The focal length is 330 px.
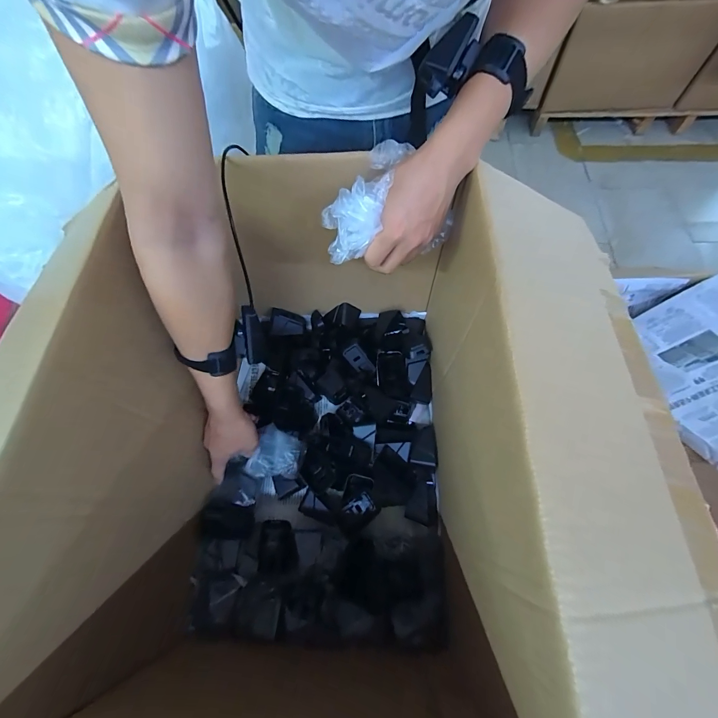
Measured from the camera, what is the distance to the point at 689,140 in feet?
4.963

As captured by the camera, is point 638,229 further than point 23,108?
Yes

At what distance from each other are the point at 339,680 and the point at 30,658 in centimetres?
33.3

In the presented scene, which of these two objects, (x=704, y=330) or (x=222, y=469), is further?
(x=704, y=330)

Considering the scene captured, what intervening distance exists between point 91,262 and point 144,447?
0.632ft

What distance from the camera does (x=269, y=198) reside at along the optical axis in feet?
1.429

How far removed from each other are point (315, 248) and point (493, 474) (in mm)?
392

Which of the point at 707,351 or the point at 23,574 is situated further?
the point at 707,351

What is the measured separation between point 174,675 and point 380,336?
1.711 ft

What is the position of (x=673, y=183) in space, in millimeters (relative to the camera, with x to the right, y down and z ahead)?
(1424, -793, 1506)

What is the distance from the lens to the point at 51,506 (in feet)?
0.880

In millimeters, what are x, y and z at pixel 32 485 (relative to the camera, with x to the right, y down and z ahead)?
(-248, 96, 252)

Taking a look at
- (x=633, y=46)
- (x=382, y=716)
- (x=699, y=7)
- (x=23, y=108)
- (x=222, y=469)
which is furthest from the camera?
(x=633, y=46)

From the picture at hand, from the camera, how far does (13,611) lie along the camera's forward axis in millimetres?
235

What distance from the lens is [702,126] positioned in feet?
4.916

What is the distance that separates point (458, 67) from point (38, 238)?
0.520 meters

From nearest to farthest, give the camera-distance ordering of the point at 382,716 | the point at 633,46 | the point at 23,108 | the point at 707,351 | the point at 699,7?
1. the point at 23,108
2. the point at 382,716
3. the point at 707,351
4. the point at 699,7
5. the point at 633,46

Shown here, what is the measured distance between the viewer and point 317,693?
0.416 metres

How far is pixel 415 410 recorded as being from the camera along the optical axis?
23.04 inches

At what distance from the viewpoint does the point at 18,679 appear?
237mm

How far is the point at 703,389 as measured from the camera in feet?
2.091

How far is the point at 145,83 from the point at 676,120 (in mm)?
2234

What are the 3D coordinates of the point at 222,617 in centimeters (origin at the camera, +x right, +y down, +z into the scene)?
(-18.0, 34.0, 43.7)
